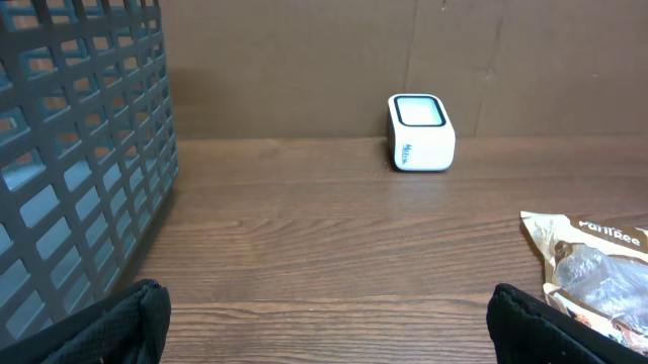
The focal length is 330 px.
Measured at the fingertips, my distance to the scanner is 42.7 cm.
